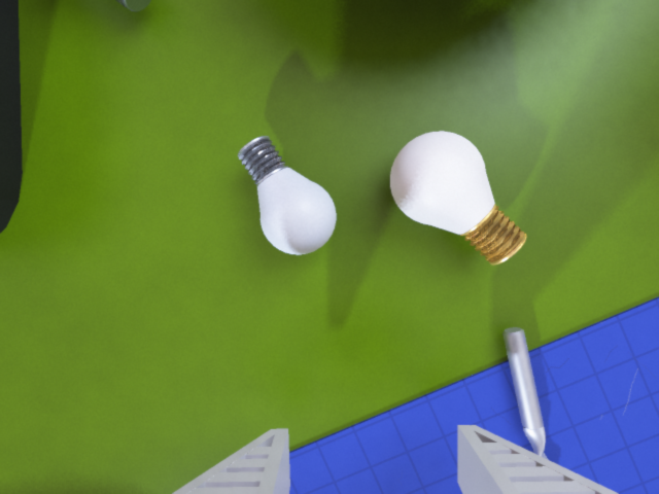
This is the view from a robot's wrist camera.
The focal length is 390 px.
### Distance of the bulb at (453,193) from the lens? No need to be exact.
The bulb at (453,193) lies at roughly 107 mm from the camera.

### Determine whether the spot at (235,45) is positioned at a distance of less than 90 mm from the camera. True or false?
False

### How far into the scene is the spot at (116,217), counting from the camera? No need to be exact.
From where the picture was taken, the spot at (116,217) is about 138 mm away.

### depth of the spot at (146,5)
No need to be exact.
The z-distance from the camera to the spot at (146,5) is 128 mm.

